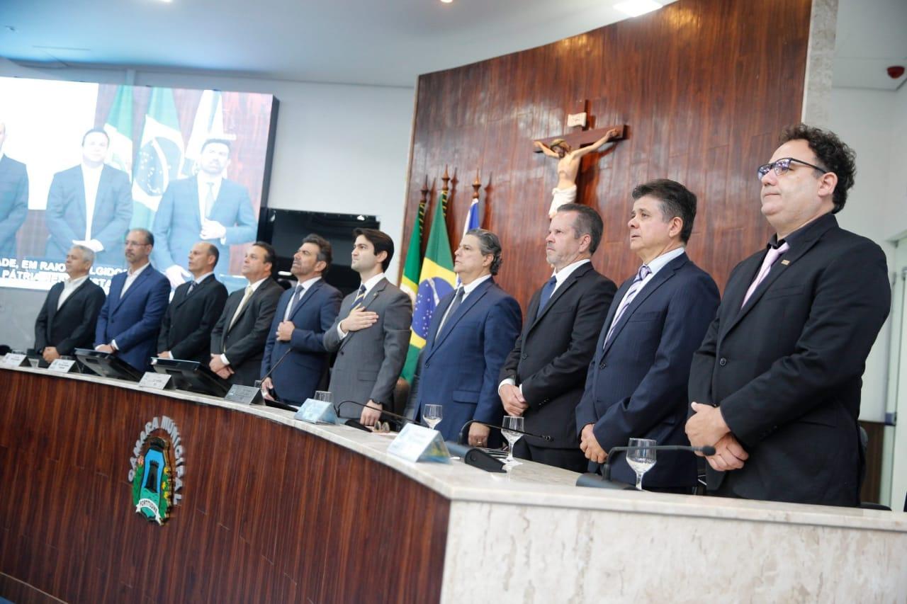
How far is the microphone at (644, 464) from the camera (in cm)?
171.4
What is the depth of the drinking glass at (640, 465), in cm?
177.7
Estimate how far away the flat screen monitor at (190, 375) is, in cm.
328.9
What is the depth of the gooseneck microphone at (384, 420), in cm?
266.4
